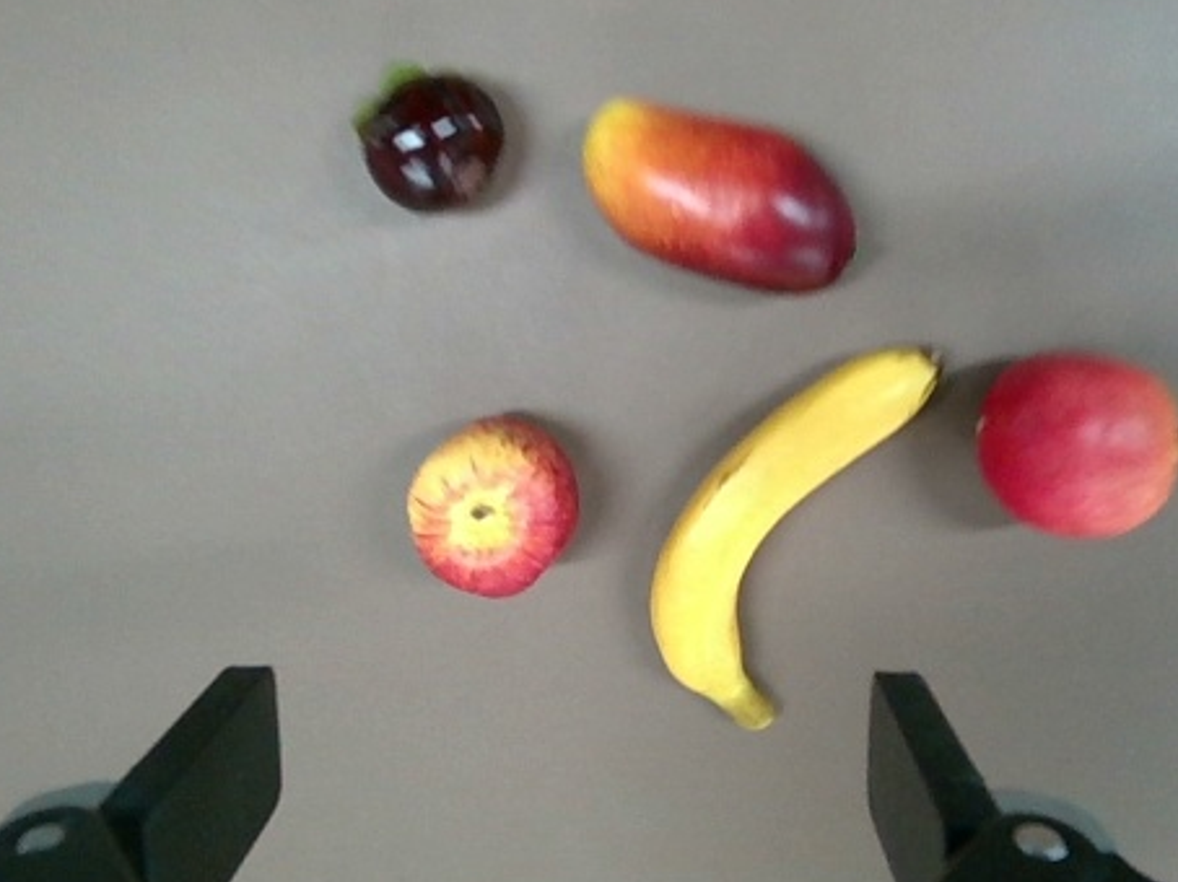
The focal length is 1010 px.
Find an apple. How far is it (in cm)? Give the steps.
Location: (491, 494)
Endpoints: (430, 570), (558, 441)
Span in pixels = √((558 − 430)² + (570 − 441)²) = 182 px
Actual span ≈ 7.5 cm
Distance = focal length × actual span ÷ span in pixels = 1010 × 7.5 ÷ 182 = 41.6 cm
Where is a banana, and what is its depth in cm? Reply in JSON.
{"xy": [873, 395], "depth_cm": 42.4}
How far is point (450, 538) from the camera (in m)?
0.414
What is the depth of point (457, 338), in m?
0.470
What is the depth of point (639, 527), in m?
0.474
